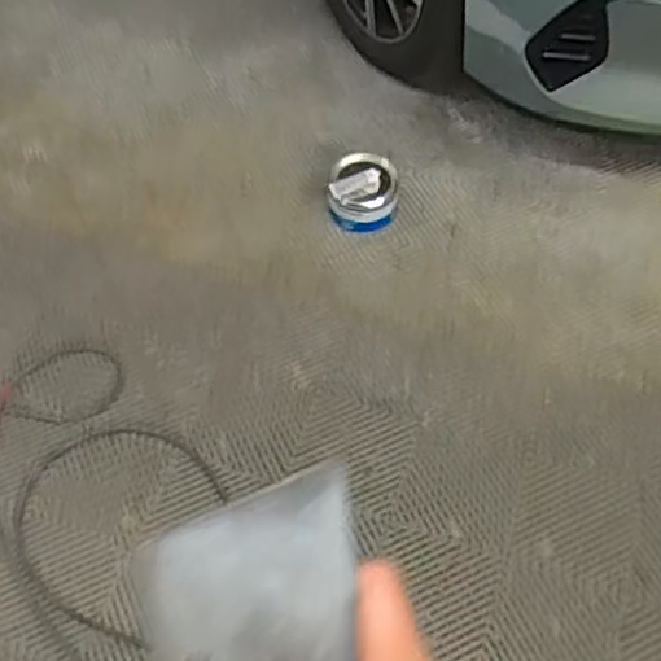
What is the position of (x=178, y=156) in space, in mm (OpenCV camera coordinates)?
(-349, -399, 1889)

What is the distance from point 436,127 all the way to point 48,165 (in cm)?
89.9

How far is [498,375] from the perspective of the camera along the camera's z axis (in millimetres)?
1601

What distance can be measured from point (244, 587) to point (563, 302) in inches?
59.18

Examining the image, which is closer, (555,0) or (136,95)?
(555,0)

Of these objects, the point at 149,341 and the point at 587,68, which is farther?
the point at 149,341

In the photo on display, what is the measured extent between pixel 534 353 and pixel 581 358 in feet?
0.293

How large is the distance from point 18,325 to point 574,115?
1.188m

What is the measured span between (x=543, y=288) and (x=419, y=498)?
1.726 feet

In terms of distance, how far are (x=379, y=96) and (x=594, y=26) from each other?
1.984ft

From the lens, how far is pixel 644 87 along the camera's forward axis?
1529 mm

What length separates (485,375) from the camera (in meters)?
1.603

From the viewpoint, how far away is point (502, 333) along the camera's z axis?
1.650 metres

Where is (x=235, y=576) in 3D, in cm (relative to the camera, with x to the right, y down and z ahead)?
(-3.1, 8.0, 26.6)

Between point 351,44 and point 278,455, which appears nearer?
point 278,455

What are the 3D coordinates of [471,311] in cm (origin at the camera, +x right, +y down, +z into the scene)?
(28.7, -3.8, 168.4)

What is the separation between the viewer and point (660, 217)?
1.760m

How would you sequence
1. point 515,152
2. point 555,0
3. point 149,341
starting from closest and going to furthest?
point 555,0 < point 149,341 < point 515,152

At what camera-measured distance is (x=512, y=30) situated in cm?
150.7

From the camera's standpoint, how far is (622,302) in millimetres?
1670

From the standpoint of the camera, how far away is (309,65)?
1987 mm

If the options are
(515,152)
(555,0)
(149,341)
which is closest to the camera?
(555,0)

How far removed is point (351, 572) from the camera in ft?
0.833
